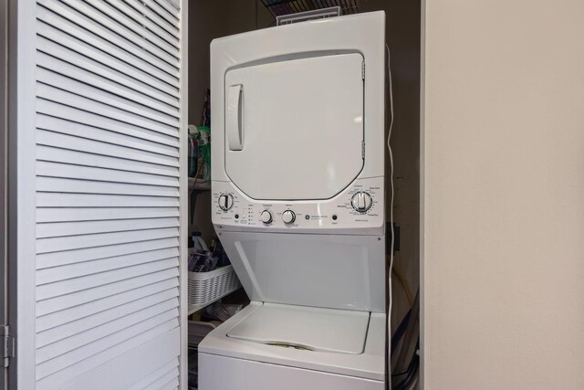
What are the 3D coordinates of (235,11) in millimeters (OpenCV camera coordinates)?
(-410, -1341, 2480)

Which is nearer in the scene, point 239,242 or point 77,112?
point 77,112

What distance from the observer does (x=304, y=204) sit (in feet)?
4.85

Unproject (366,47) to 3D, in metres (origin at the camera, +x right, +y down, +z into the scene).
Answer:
(0.30, -0.61, 1.39)

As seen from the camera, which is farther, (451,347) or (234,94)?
(234,94)

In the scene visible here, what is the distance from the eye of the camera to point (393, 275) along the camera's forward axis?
205cm

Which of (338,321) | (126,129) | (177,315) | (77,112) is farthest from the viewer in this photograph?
(338,321)

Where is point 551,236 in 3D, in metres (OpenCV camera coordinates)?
(0.56, 0.09, 0.73)

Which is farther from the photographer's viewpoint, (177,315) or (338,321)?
(338,321)

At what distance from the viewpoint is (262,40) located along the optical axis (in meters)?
1.55

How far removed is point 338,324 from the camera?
160cm

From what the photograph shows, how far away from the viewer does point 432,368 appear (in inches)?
31.7

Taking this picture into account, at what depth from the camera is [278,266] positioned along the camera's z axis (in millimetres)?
1701

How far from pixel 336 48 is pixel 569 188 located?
1.02m

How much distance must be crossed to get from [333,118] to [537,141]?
810mm

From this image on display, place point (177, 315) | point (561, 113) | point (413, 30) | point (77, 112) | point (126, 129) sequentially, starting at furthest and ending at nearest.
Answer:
1. point (413, 30)
2. point (177, 315)
3. point (126, 129)
4. point (77, 112)
5. point (561, 113)

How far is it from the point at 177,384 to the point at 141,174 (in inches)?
33.6

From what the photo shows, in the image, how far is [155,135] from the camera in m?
1.24

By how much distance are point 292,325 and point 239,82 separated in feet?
3.84

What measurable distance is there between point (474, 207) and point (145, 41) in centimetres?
116

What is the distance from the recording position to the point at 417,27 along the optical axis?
6.65 ft

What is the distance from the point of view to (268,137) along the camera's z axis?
155 cm

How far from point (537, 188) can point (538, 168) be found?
0.04 metres
